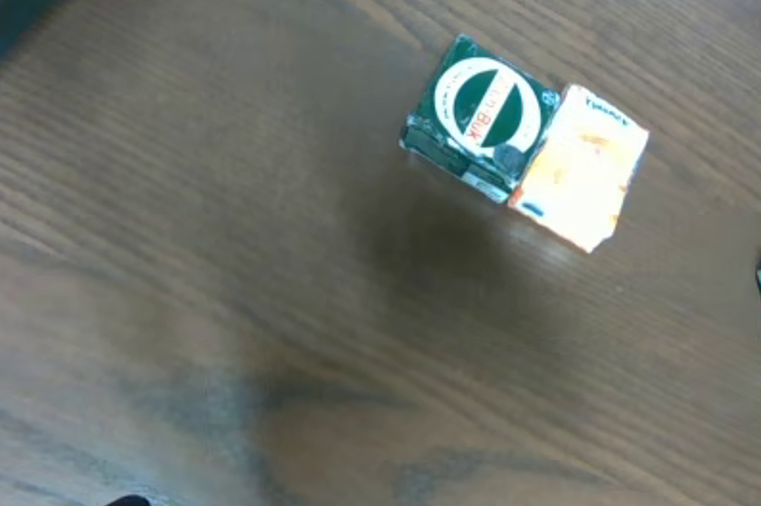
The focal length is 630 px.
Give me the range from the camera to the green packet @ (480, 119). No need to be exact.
306 mm
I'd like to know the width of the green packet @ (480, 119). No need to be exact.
62 mm
